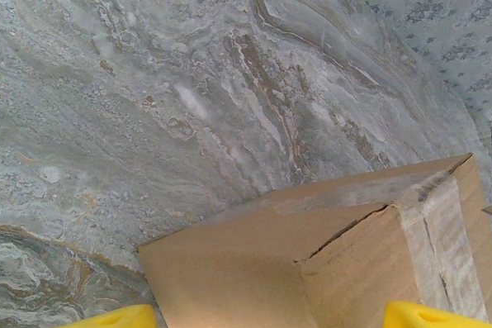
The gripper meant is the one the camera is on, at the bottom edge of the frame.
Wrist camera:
Along the gripper's pointing direction, the box at column 273, row 291 lies ahead of the fingertips by 1.0 centimetres.
Taken left-right from the claw, the box at column 273, row 291 is located 0.2 centimetres right.
